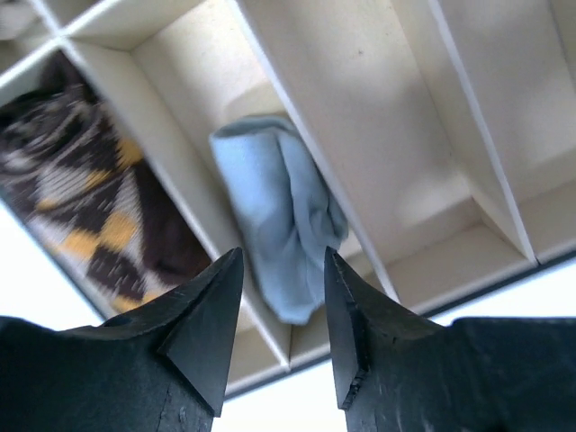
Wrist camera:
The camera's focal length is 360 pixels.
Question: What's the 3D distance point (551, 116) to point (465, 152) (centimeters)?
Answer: 5.0 cm

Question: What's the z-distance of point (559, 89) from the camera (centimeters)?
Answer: 16.0 cm

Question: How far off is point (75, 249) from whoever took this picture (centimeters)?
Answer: 13.1 cm

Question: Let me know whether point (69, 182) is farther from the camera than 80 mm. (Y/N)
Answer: Y

